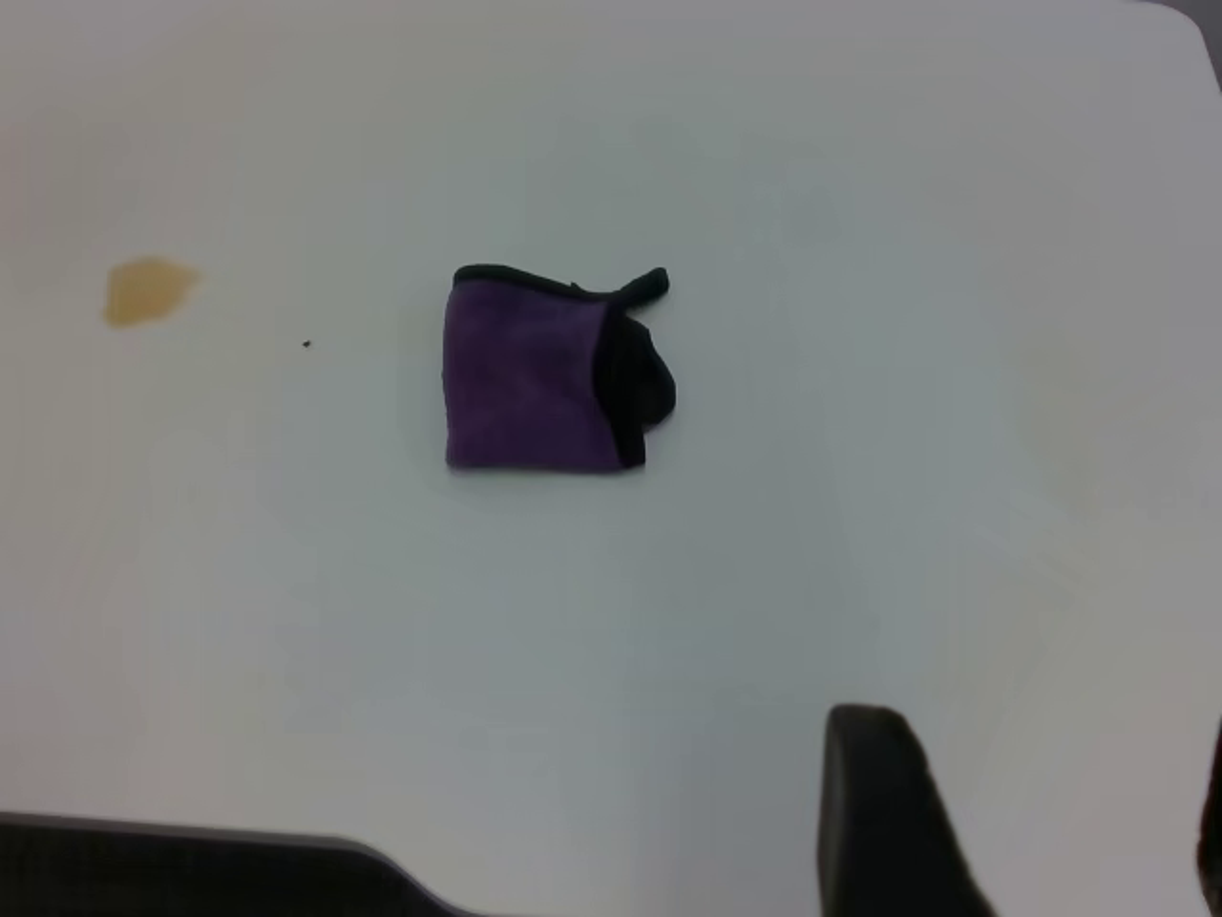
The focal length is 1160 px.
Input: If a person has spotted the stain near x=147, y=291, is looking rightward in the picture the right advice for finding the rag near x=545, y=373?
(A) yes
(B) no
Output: A
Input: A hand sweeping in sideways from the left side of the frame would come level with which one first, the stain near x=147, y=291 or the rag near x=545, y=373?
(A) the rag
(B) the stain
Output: B
